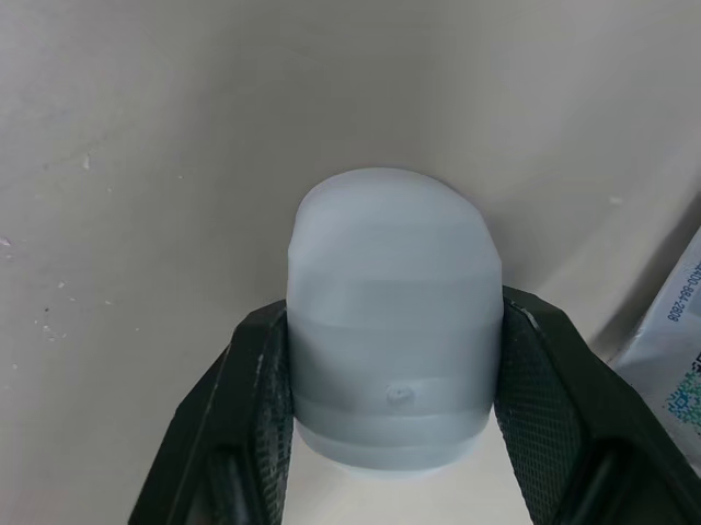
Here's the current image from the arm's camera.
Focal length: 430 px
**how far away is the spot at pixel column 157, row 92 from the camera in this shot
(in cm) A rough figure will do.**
Maybe 8 cm.

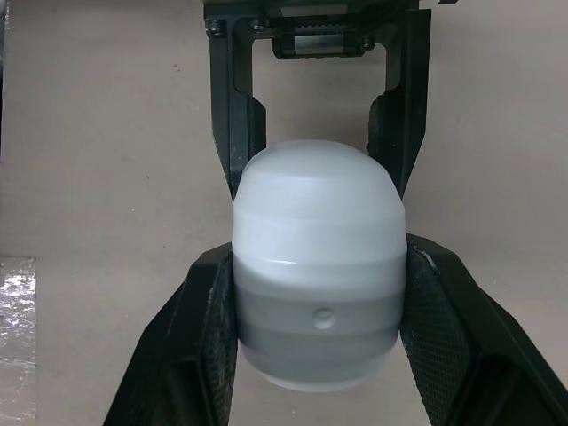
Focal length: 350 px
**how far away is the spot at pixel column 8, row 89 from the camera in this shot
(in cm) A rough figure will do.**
Maybe 19 cm.

